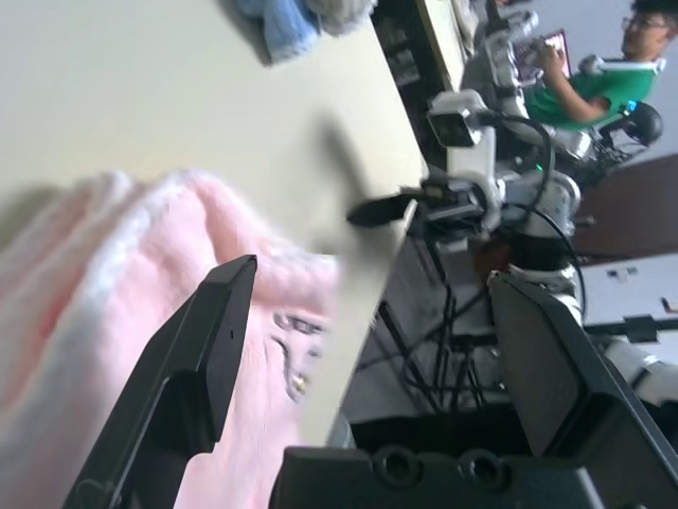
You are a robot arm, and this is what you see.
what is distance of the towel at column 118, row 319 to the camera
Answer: 15.3 centimeters
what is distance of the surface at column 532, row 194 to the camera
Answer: 44.8 centimeters
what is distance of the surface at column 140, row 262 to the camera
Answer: 16.9 centimeters
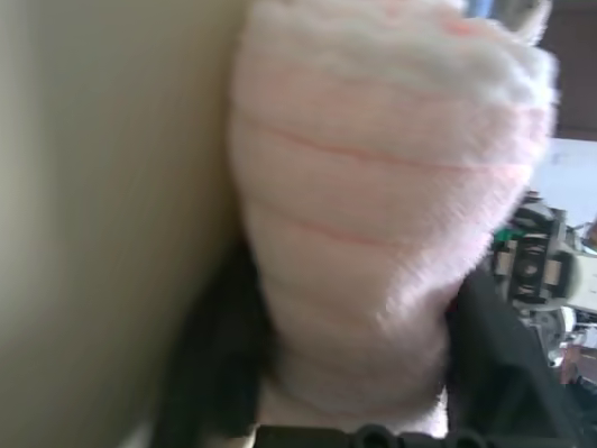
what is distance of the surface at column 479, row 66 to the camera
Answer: 7.2 centimeters
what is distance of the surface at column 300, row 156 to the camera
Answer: 8.0 centimeters
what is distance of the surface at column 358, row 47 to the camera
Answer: 7.4 centimeters
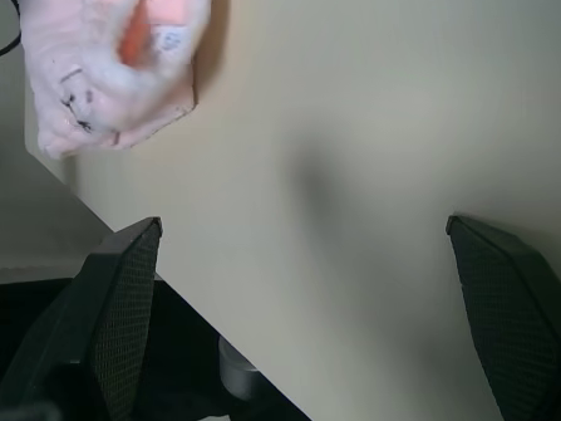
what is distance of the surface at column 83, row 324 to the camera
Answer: 8.3 centimeters
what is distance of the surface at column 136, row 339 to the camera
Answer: 10.4 centimeters
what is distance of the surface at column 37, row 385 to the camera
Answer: 7.1 centimeters
